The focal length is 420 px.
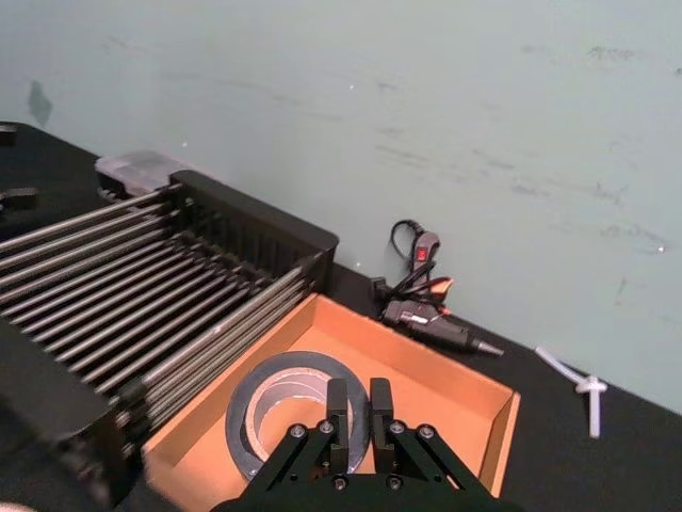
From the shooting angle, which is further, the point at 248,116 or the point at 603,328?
the point at 248,116

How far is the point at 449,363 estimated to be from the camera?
0.359m

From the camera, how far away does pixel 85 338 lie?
0.358 meters

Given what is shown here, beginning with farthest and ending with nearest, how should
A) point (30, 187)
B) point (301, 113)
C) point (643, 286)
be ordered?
point (30, 187) > point (301, 113) > point (643, 286)

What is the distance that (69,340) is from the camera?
0.345 m

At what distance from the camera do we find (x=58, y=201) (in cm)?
54.8

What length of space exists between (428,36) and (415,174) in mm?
126

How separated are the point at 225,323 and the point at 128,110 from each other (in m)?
0.479

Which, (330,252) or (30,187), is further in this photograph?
(30,187)

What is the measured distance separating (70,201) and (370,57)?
43.2 cm

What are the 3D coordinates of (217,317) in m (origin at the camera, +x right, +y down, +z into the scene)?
(-0.121, 0.053, 0.402)

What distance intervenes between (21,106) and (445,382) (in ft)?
2.863

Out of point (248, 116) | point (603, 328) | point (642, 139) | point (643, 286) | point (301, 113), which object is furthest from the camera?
point (248, 116)

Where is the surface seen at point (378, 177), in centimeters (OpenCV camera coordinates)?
(3.8, -9.1, 45.3)

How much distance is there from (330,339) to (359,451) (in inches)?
9.54

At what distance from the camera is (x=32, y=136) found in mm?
715

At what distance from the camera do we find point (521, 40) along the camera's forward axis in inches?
13.29

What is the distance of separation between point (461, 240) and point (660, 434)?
0.250 metres

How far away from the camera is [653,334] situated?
1.250ft

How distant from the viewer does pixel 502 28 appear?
34.1 cm

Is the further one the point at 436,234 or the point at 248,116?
the point at 248,116

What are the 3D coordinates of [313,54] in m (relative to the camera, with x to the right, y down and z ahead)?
(-0.031, -0.216, 0.435)

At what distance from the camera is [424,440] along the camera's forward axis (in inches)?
5.85
